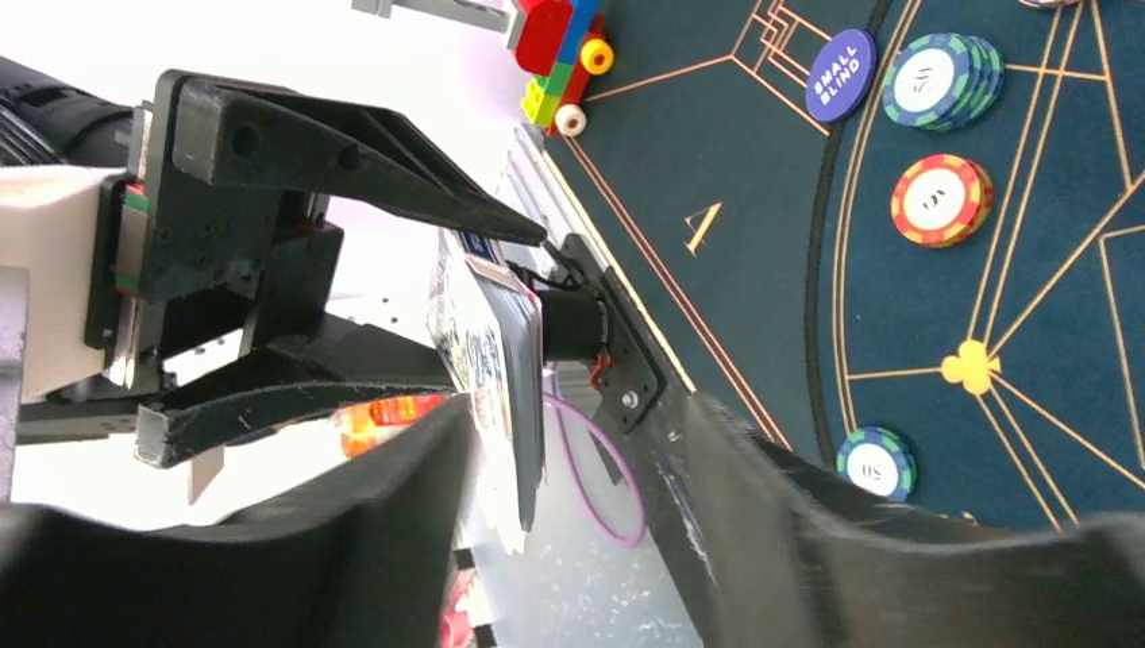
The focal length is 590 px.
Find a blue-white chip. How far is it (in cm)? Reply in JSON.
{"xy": [872, 459], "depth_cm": 29.4}
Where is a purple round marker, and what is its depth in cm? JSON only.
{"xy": [844, 64], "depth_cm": 31.2}
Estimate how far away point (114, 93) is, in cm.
51.4
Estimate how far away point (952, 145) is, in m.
0.27
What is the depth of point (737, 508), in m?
0.11
